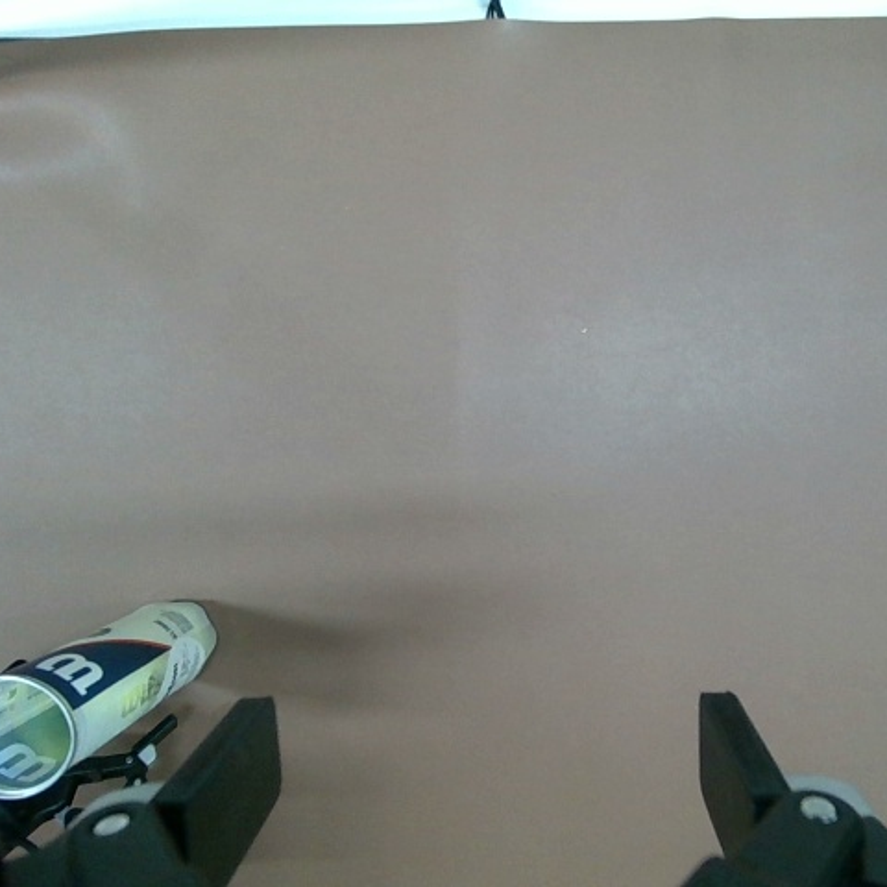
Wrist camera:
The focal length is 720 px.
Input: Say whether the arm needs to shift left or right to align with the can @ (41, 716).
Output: Left for the can @ (41, 716).
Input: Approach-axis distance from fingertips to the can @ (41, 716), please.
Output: It's 0.287m.
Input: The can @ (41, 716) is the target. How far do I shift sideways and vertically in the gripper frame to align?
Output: The gripper should go 0.310m to the left and 0.150m down.
